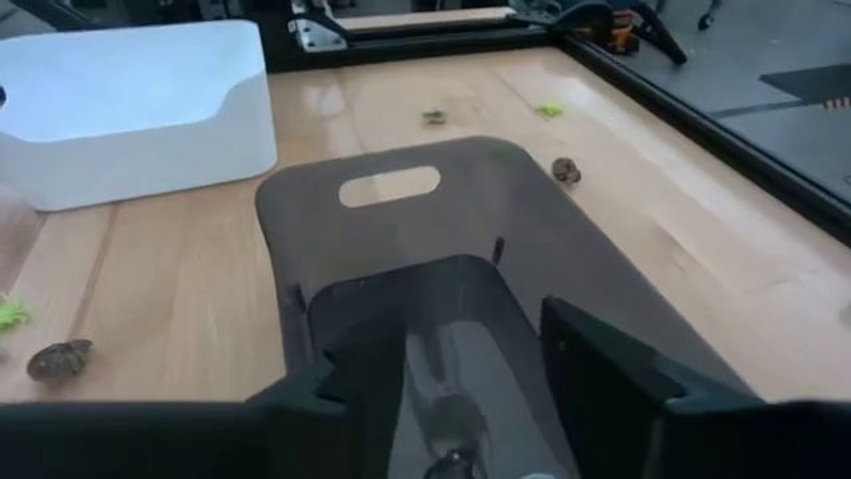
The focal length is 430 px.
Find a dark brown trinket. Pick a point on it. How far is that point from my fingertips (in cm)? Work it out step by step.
Where the fingertips would meet: at (469, 314), depth: about 10.9 cm
Dark brown trinket: at (57, 363), depth: about 21.0 cm
Forward = object depth - fingertip depth = 21.0 - 10.9 = 10.1 cm
Right of the fingertips: about -19.3 cm
Down from the fingertips: about 4.2 cm
Total distance = sqrt(forward^2 + right^2 + down^2) = sqrt(10.1^2 + (-19.3)^2 + 4.2^2) = 22.2 cm
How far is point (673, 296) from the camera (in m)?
0.267
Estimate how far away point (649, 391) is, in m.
0.062
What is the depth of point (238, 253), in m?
0.286
